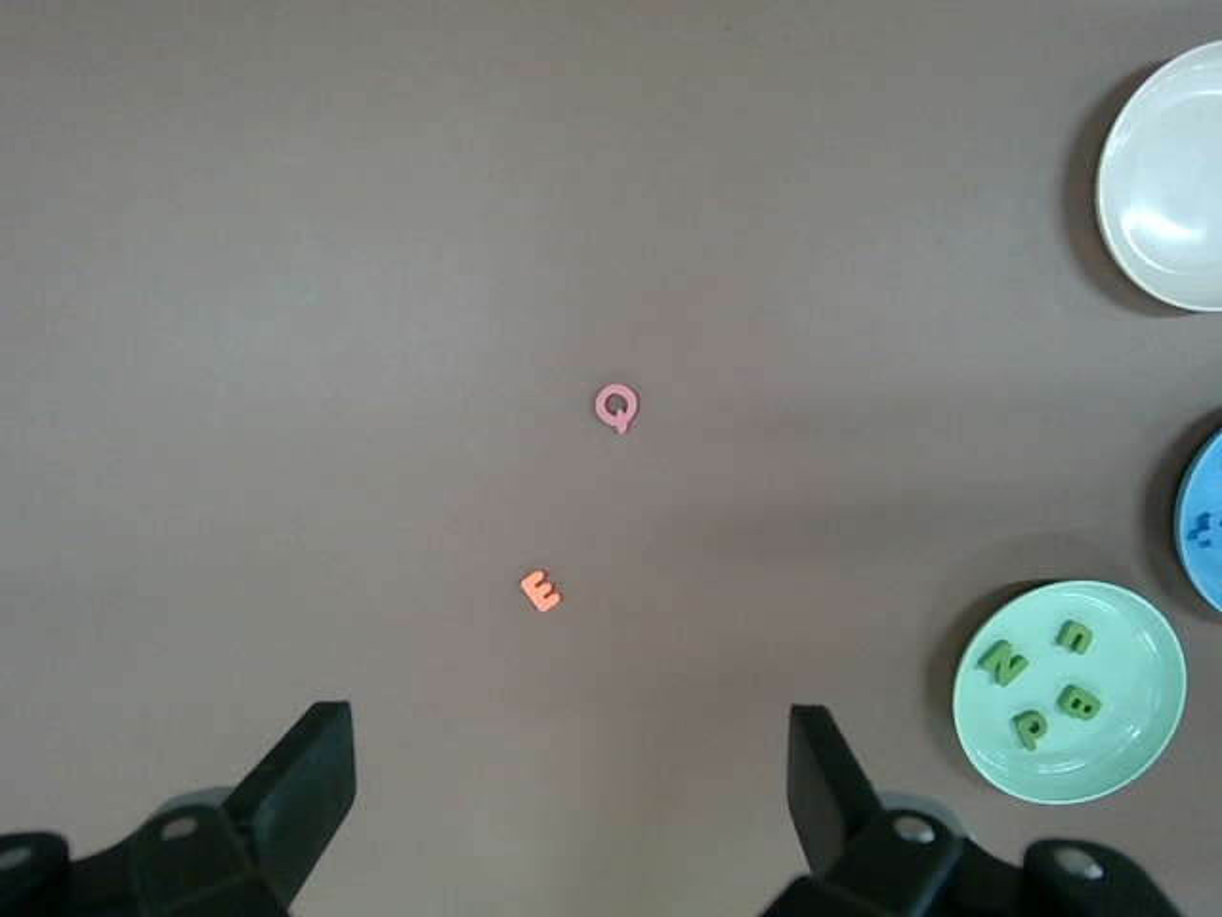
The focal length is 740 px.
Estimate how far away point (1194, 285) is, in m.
0.59
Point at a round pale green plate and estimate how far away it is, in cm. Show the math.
Location: (1131, 667)
Edge pixels: (953, 692), (1184, 692)
Size in pixels = 1184 - 953 = 231 px
Physical size ≈ 19.4 cm
Distance = focal length · physical size / size in pixels = 740 · 19.4 / 231 = 62.1 cm
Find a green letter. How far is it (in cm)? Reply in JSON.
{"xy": [1003, 663], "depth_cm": 63.1}
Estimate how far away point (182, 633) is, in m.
0.62
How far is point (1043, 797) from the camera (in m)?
0.64
